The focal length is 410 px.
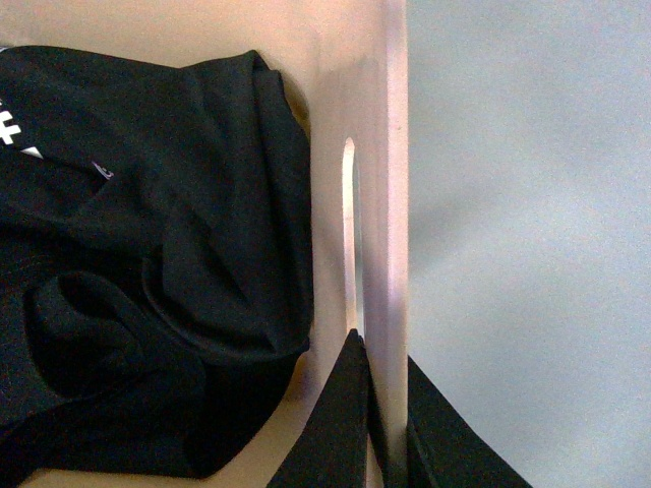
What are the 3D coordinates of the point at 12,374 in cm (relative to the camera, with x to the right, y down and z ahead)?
(-15.0, 6.1, 19.3)

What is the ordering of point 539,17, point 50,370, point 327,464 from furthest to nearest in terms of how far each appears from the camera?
point 539,17 → point 50,370 → point 327,464

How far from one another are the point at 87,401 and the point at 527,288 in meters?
0.315

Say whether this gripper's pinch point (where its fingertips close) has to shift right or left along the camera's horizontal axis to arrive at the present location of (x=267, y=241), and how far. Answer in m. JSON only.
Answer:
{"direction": "left", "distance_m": 0.037}

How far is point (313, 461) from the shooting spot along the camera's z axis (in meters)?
0.061

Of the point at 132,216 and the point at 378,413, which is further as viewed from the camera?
the point at 132,216

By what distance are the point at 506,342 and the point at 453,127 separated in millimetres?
175

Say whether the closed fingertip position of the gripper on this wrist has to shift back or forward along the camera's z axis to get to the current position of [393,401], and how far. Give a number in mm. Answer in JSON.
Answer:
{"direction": "back", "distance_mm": 29}

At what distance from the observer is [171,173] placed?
0.203m

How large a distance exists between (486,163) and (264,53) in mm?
195

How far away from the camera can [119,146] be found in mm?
221

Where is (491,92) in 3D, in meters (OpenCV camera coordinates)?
(0.129, -0.122, 0.314)

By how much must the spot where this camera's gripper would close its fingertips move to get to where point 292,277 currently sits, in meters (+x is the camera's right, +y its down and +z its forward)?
(-0.025, -0.008, 0.108)

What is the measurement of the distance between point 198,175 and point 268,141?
0.127 ft

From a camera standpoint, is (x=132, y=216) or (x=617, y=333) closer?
(x=132, y=216)

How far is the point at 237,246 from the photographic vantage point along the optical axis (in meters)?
0.203

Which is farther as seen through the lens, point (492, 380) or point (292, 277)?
point (492, 380)

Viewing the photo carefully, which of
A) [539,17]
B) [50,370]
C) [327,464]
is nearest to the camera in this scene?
[327,464]

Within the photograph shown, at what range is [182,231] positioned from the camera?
0.209 m

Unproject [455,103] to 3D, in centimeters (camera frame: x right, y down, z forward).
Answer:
(9.9, -11.2, 31.1)

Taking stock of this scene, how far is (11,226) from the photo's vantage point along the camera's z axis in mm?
225

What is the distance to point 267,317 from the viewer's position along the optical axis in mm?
203

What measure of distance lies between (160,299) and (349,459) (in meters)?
0.178

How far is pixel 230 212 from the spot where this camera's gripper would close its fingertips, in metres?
0.123

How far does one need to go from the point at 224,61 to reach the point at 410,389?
196 mm

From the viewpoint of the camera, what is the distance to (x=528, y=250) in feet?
1.061

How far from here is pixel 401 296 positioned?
68 mm
